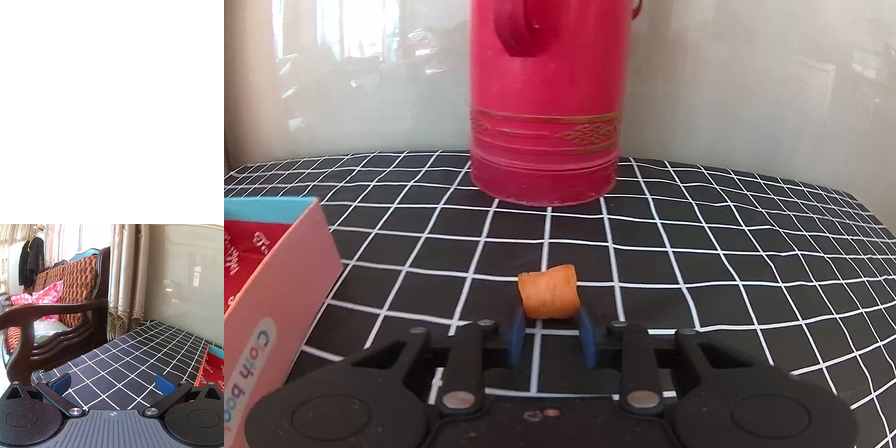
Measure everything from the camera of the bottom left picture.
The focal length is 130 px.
The range from the camera to the dark wooden armchair located at (53, 309) is 47.1 cm.
From the viewpoint of this photo, the open box located at (220, 376) is 22.7 cm away.
Seen from the camera, the surface at (50, 368) lies at a depth of 54.5 cm.
